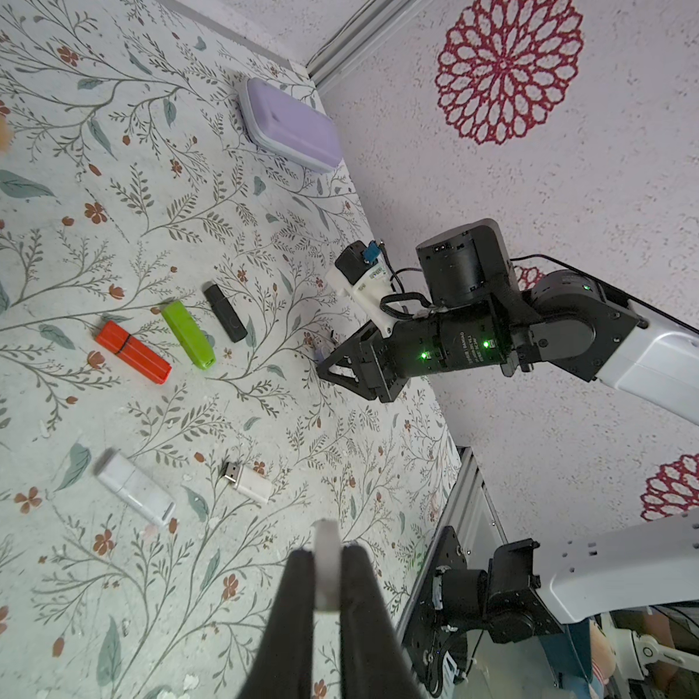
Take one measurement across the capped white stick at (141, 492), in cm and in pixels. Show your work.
Actual size: about 5.4 cm
Opposite edges: (105, 463), (171, 516)
Size in pixels = sqrt((171 - 105)^2 + (516 - 463)^2) = 85 px
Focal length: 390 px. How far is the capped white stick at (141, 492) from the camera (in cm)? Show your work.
Distance from the camera = focal length * actual size / size in pixels = 390 * 5.4 / 85 = 24.8 cm
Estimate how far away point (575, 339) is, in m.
0.298
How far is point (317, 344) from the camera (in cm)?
45.7
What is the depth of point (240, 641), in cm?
28.5
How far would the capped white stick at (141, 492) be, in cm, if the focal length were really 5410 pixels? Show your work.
Distance from the camera = focal length * actual size / size in pixels = 5410 * 5.4 / 85 = 343.7 cm
